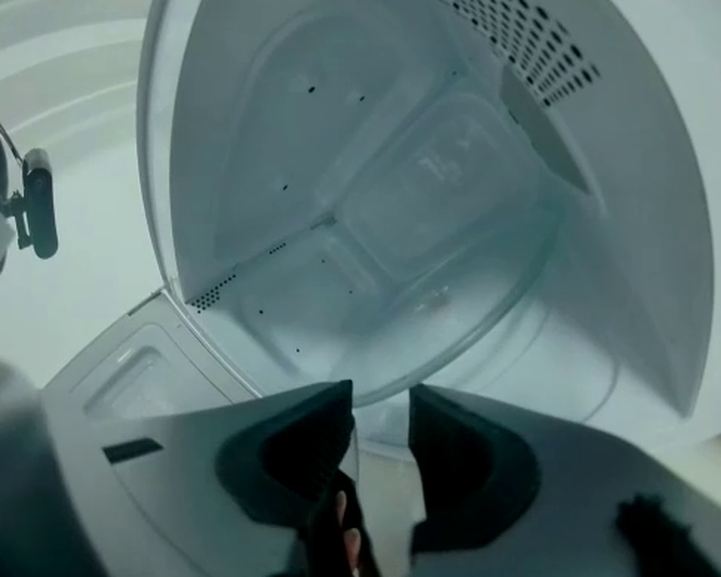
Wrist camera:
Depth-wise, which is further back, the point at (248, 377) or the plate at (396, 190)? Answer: The plate at (396, 190)
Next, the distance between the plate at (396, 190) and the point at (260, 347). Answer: About 24.9 centimeters
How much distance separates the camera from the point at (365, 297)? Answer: About 35.0 centimeters
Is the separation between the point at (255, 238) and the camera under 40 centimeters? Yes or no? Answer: Yes
